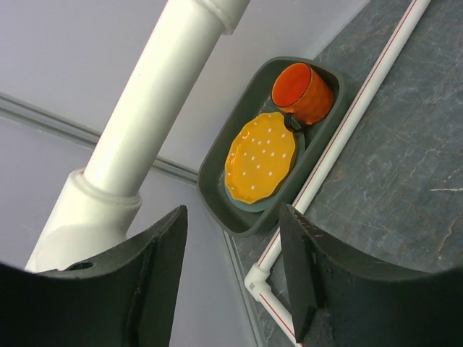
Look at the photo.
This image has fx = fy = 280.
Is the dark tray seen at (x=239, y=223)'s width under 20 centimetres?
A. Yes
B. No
B
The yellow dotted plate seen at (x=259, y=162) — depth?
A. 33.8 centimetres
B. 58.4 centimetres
B
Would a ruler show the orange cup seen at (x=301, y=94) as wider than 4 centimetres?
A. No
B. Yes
B
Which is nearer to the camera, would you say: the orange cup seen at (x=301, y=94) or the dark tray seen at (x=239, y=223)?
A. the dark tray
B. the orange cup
B
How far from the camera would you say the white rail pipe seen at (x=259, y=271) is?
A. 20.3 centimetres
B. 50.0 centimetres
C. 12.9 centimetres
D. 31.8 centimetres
B
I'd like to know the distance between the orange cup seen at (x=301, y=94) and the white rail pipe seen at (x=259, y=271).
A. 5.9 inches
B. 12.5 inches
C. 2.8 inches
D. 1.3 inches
B
